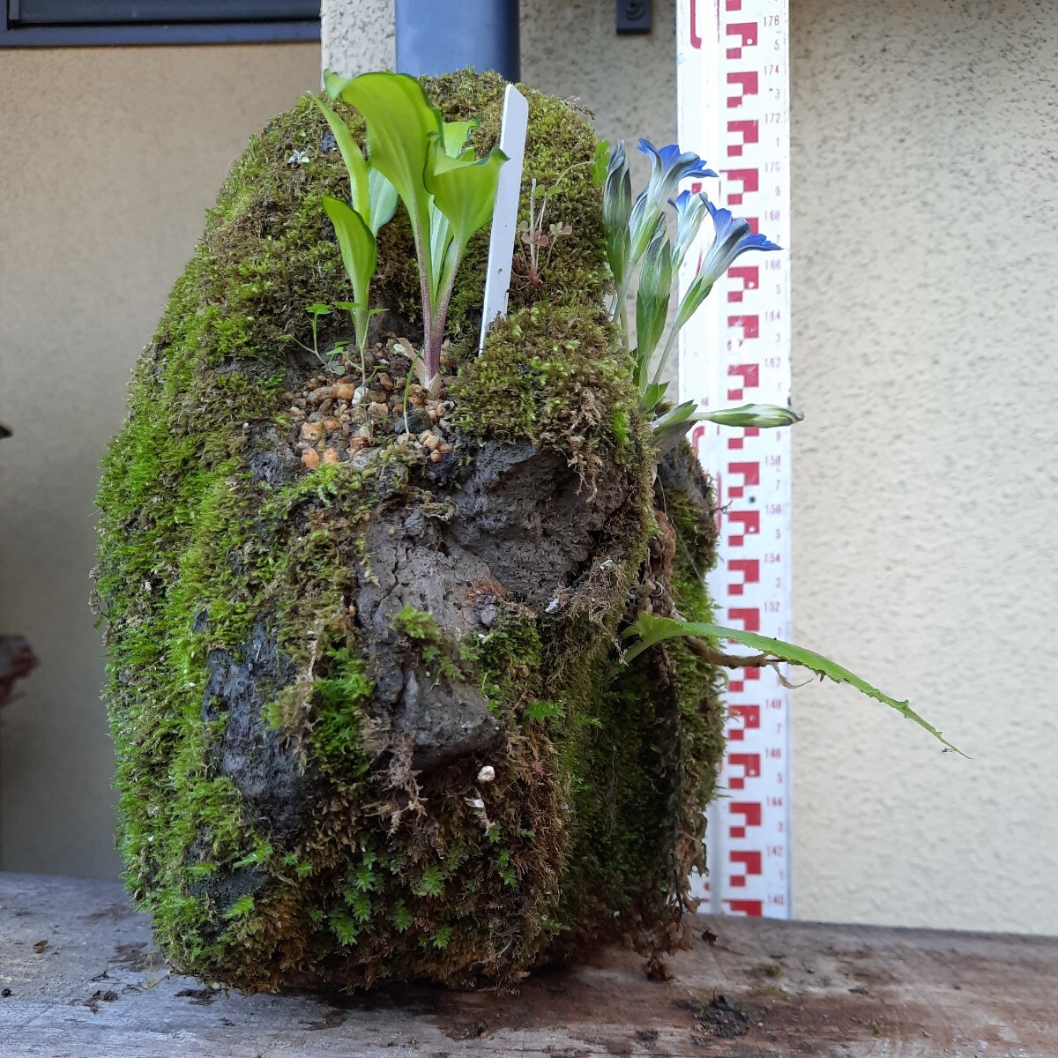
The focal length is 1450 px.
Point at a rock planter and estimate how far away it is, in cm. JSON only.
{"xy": [396, 607], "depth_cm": 46.1}
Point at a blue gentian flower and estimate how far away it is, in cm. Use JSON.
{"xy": [660, 189], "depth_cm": 54.1}
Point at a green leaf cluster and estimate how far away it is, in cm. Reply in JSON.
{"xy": [422, 183], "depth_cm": 48.9}
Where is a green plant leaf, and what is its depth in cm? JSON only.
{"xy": [771, 649], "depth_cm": 50.6}
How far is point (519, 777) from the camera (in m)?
0.478
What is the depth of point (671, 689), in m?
0.559
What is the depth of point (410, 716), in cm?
45.1
